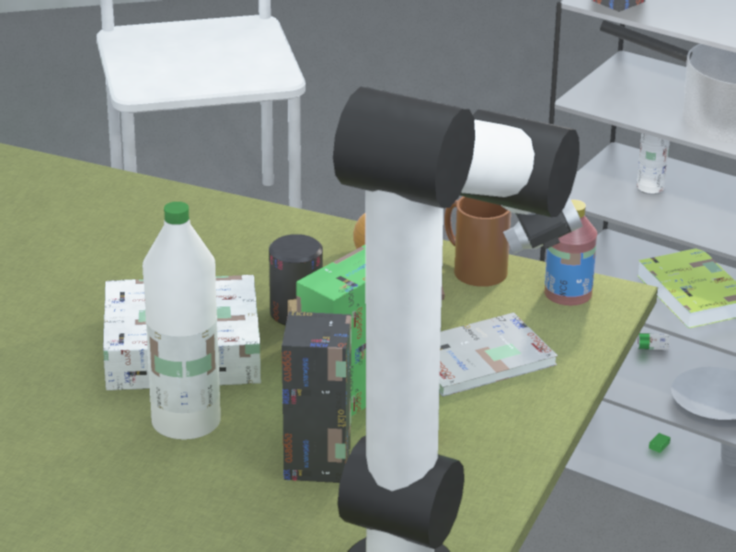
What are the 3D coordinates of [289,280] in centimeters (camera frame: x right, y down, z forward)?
(-10.7, 0.6, 265.0)

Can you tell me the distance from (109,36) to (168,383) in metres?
2.352

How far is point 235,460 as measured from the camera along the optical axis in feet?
7.978

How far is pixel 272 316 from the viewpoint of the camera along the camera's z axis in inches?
106.33

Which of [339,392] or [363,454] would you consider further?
[339,392]

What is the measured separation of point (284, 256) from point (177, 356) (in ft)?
0.969

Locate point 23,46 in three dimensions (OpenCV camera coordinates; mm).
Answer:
(-1000, -666, 5675)

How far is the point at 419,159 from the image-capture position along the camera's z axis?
1.862 metres

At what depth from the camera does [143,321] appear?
2586mm

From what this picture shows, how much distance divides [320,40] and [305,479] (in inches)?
136.38

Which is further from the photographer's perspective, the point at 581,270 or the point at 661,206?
the point at 661,206

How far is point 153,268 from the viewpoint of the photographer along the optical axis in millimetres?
2357

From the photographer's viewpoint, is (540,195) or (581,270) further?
(581,270)

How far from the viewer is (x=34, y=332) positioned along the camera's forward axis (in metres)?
2.674

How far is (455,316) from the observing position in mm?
2720

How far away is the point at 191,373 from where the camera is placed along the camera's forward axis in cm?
241.9

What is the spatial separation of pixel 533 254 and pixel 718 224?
1.115 meters

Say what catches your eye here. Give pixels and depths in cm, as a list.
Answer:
- can (290, 269): 264.0 cm
- bottle (572, 264): 271.2 cm
